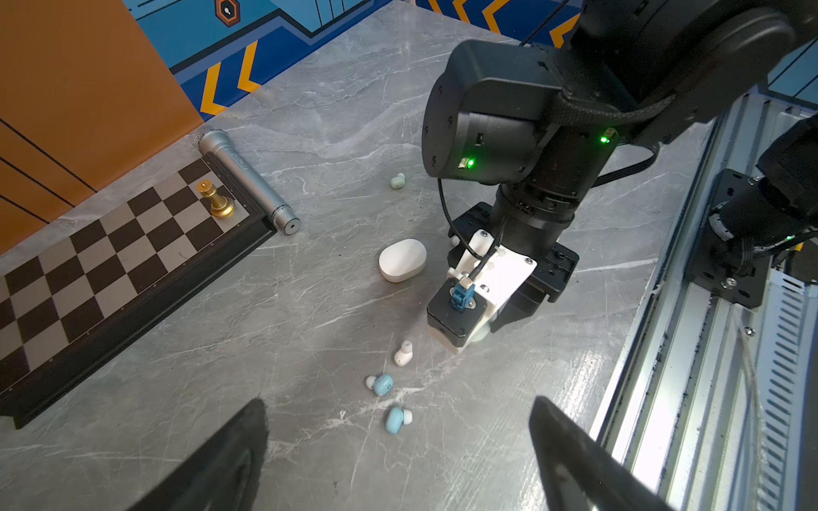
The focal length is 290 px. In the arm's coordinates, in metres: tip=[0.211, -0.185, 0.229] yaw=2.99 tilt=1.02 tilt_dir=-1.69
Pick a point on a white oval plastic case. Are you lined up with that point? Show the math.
White oval plastic case: at (401, 267)
Where the gripper would land, going straight down: (406, 431)
Offset right in the image ≈ -0.003 m
Offset up in the image ≈ 0.155 m
Image right, in the arm's axes = (cos(yaw), sin(yaw)) = (cos(2.99), sin(2.99)) = (-0.989, 0.151)
Image up, in the arm's axes = (-sin(yaw), cos(yaw)) = (-0.151, -0.989)
Move = offset right · image right + offset up · image up = -0.003 · (-0.989, 0.151) + 0.155 · (-0.151, -0.989) = (-0.020, -0.154) m
Goal = tip + move = (0.211, -0.185) + (-0.020, -0.154) = (0.191, -0.339) m
Distance to move = √((-0.020)² + (-0.154)²) = 0.155 m
Lined up (within 0.02 m)? 0.155 ≥ 0.02, so no
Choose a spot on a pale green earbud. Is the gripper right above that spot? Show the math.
Pale green earbud: at (397, 182)
Where the gripper would land, going straight down: (406, 431)
Offset right in the image ≈ -0.008 m
Offset up in the image ≈ 0.292 m
Image right, in the arm's axes = (cos(yaw), sin(yaw)) = (cos(2.99), sin(2.99)) = (-0.989, 0.151)
Image up, in the arm's axes = (-sin(yaw), cos(yaw)) = (-0.151, -0.989)
Move = offset right · image right + offset up · image up = -0.008 · (-0.989, 0.151) + 0.292 · (-0.151, -0.989) = (-0.036, -0.290) m
Goal = tip + move = (0.211, -0.185) + (-0.036, -0.290) = (0.175, -0.475) m
Distance to move = √((-0.036)² + (-0.290)²) = 0.292 m
Lined up (within 0.02 m)? 0.292 ≥ 0.02, so no
